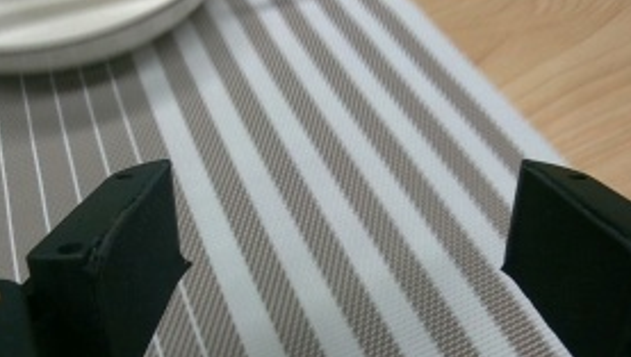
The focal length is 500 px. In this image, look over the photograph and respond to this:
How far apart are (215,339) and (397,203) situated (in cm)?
8.5

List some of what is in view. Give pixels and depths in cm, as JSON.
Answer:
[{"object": "placemat", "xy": [322, 314], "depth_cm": 16.3}]

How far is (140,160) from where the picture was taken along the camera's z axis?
0.203 m

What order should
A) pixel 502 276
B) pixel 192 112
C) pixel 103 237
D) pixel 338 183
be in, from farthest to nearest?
pixel 192 112, pixel 338 183, pixel 502 276, pixel 103 237

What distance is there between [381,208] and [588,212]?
0.357 feet

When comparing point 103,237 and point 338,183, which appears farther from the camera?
point 338,183

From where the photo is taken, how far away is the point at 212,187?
0.195m

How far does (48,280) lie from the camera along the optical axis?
7.2 centimetres

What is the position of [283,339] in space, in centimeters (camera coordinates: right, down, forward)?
(-1.0, 5.3, 15.8)

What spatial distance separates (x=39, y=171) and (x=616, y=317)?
201 mm

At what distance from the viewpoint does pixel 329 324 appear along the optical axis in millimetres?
161

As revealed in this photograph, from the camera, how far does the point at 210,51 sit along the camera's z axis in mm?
248

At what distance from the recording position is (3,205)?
18.7cm

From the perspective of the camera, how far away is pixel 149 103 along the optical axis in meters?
0.224

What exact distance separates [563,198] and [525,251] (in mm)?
17

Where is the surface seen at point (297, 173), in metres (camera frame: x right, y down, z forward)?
(-0.007, -0.002, 0.200)

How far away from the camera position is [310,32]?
0.851ft

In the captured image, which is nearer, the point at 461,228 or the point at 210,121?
the point at 461,228
